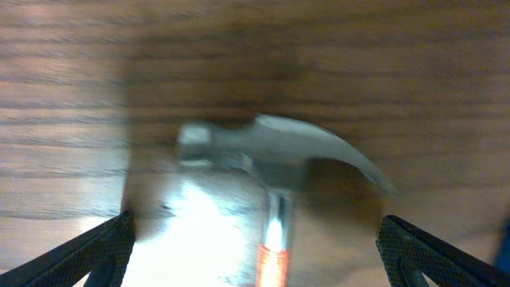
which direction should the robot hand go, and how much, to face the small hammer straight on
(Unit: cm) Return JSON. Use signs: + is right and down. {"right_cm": 0.6, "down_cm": -3.2}
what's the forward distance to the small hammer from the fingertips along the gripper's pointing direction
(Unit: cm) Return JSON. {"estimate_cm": 0.9}
